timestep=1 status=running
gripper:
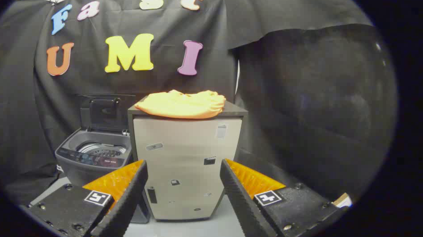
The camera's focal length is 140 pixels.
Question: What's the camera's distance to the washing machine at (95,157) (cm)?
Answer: Roughly 42.2cm from the viewpoint.

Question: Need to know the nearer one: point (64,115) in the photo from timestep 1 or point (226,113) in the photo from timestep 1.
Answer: Point (226,113) in the photo from timestep 1 is the nearer one.

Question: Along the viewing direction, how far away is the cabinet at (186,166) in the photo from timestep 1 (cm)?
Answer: It's roughly 45.7cm from the lens.

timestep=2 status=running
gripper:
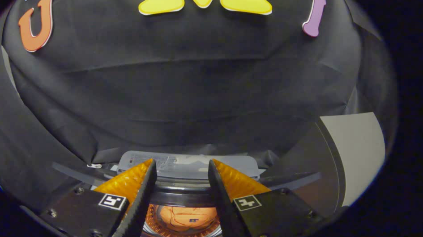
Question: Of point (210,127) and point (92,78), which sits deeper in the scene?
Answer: Point (210,127) is the farther one.

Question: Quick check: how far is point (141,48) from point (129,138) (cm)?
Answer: Looks like 59.0cm.

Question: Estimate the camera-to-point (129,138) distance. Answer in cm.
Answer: Close to 70.8cm.

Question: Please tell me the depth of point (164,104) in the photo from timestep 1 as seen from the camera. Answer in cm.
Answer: I'd say 43.6cm.

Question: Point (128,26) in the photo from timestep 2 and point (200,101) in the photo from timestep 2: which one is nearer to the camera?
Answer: That's point (128,26) in the photo from timestep 2.

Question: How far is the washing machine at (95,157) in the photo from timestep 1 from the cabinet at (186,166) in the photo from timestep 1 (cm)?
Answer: About 38.2cm apart.

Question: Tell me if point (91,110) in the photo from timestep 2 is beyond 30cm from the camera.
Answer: yes

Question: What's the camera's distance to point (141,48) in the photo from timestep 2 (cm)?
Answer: I'd estimate 32.8cm.

